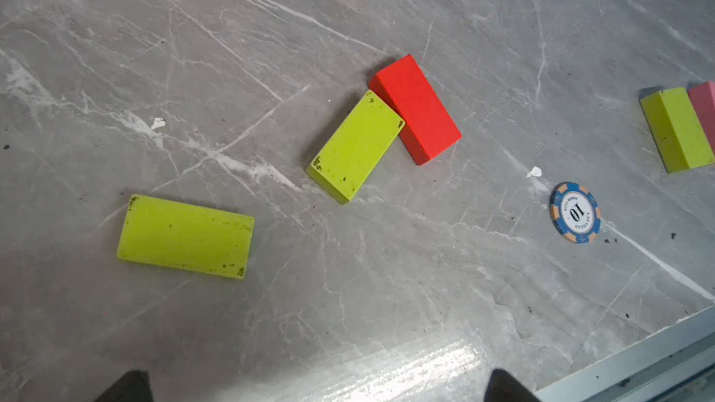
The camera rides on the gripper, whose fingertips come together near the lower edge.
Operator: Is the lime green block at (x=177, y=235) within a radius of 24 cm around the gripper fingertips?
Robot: yep
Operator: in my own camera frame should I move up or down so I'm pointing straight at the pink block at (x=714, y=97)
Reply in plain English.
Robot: Looks like up.
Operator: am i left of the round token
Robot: yep
